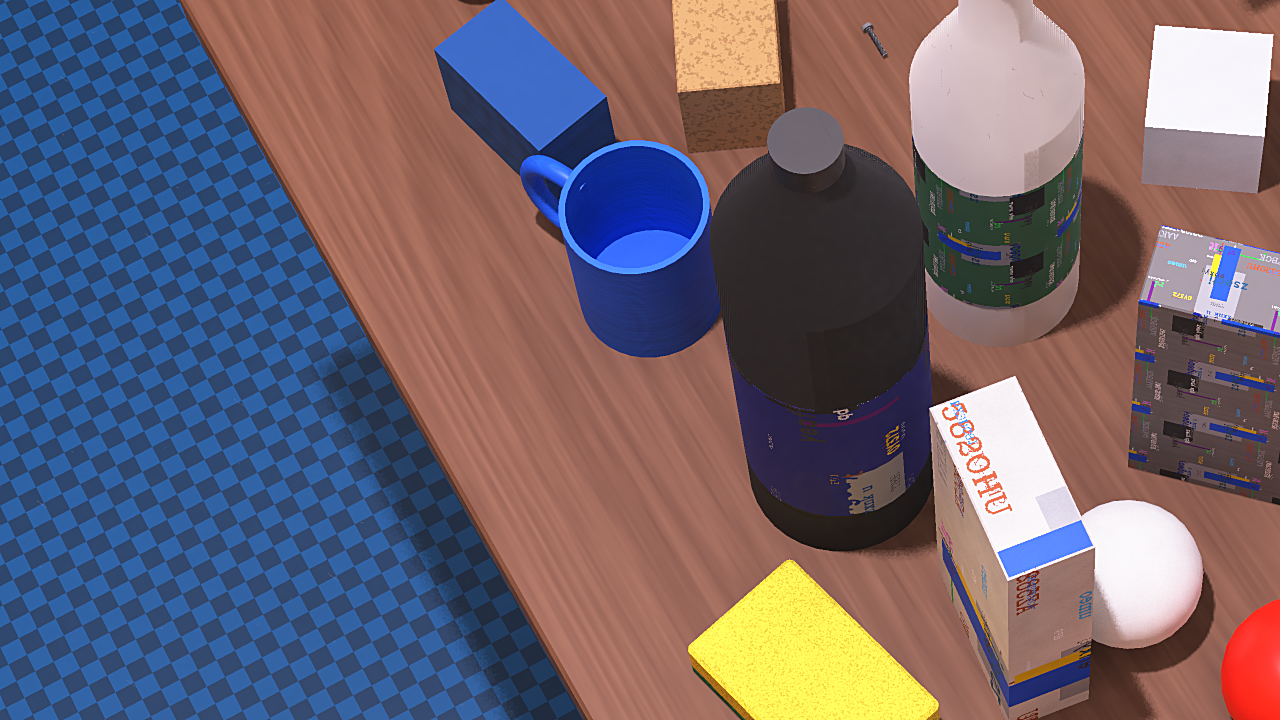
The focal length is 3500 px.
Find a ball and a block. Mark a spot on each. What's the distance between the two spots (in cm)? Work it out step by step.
Ball: at (1141, 573), depth ≈ 154.2 cm
Block: at (522, 92), depth ≈ 168.7 cm
Difference across the image ≈ 35.6 cm
Depth difference = 168.7 - 154.2 = 14.5 cm
Distance = √(difference across the image² + depth difference²) = √(35.6² + 14.5²) = 38.4 cm
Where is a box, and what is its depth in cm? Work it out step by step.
Position in the image: (727, 71)
Edge pixels: (677, 76), (781, 68)
Apparent size = √((781 - 677)² + (76 - 68)²) = 104 px
Actual size ≈ 5.0 cm
Distance = focal length · actual size / apparent size = 3500 · 5.0 / 104 = 168.3 cm
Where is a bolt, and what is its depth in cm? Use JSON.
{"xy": [873, 37], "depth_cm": 174.5}
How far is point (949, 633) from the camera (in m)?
1.607
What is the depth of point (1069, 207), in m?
1.576
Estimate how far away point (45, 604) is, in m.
2.392
